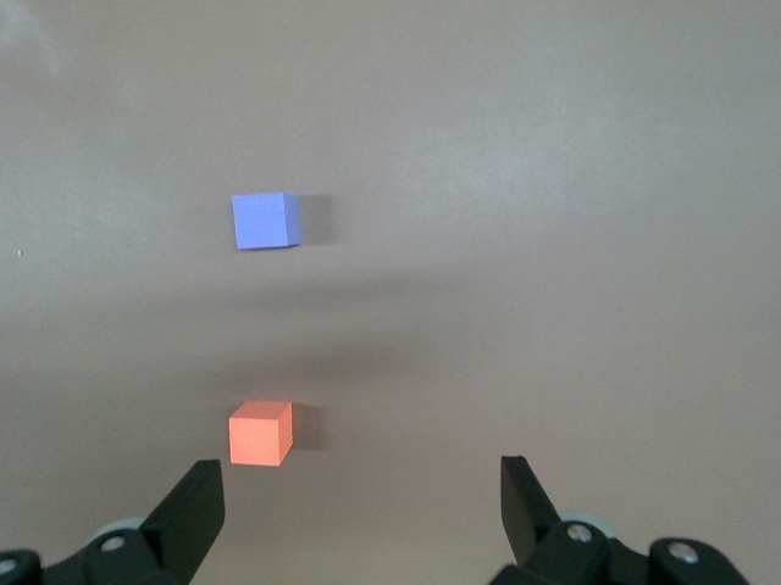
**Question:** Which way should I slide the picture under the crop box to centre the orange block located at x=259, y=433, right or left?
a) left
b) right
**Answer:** b) right

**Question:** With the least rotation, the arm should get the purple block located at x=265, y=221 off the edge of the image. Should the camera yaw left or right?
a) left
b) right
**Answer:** b) right

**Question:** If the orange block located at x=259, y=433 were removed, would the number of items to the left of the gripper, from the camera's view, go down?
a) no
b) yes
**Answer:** b) yes

